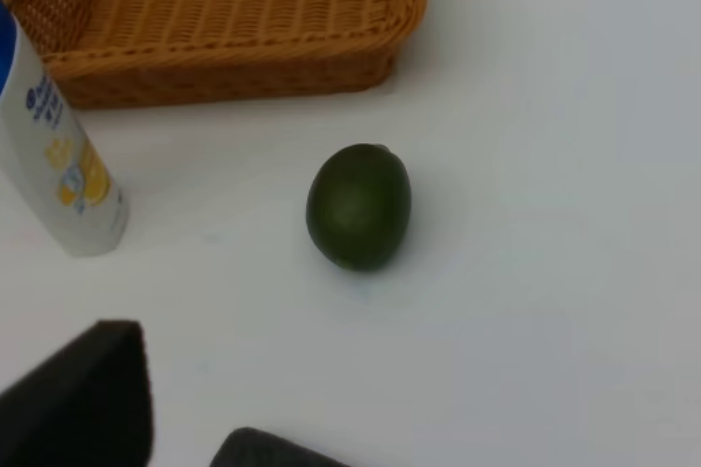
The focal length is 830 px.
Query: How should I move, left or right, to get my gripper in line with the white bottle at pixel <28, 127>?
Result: left
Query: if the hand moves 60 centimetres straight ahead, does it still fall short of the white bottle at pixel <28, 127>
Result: no
